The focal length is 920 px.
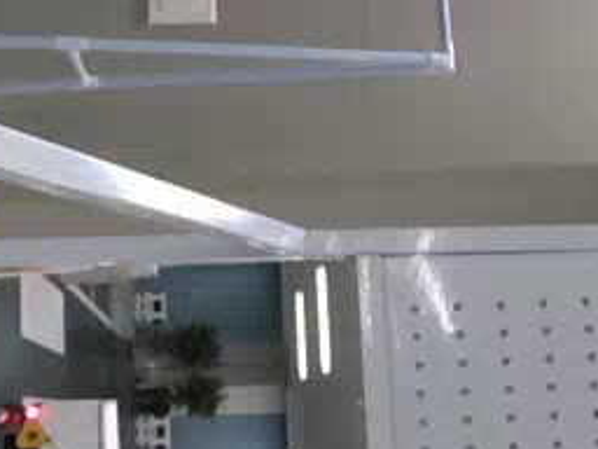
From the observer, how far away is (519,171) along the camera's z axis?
1.65 m

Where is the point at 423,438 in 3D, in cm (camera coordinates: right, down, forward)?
(6.9, 12.0, 51.9)

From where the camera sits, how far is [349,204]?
5.824 ft

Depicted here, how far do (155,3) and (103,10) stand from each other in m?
0.09

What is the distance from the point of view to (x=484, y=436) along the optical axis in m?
0.52

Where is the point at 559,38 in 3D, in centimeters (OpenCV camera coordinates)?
(45.1, -32.3, 169.3)

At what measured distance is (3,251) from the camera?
1.673 feet

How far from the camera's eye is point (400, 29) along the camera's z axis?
1667 millimetres

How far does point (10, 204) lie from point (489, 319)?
1.23 meters

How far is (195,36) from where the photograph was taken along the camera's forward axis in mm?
1625

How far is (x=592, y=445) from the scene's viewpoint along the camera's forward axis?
20.95 inches

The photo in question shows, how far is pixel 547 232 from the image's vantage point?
21.89 inches

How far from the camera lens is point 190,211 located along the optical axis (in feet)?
1.39

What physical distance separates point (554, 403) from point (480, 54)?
47.86 inches

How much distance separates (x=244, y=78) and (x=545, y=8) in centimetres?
59.4

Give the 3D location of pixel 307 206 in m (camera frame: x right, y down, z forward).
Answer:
(0.012, -0.032, 1.772)
